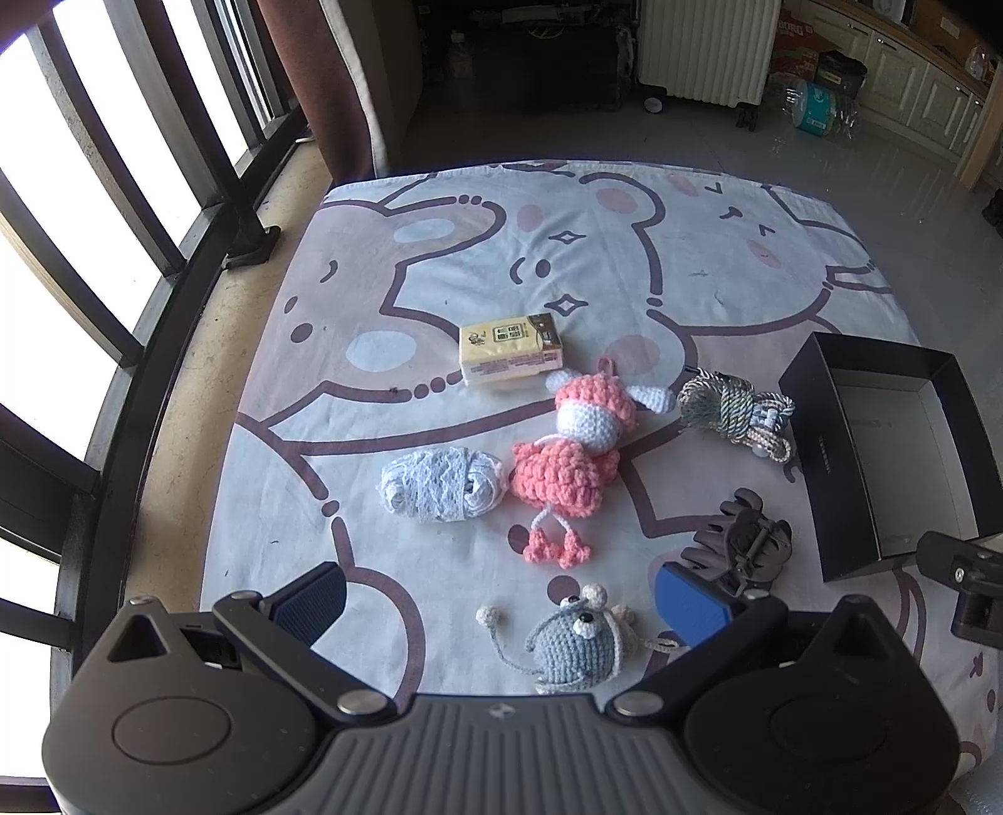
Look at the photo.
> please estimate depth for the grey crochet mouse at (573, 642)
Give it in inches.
9.2 in from the camera.
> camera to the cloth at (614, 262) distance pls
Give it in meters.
About 0.415 m.
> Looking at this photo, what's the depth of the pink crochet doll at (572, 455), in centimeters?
Roughly 28.7 cm.
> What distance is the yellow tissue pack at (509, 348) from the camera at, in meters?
Looks like 0.331 m.
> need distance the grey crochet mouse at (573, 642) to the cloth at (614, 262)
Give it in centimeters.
roughly 34.6 cm
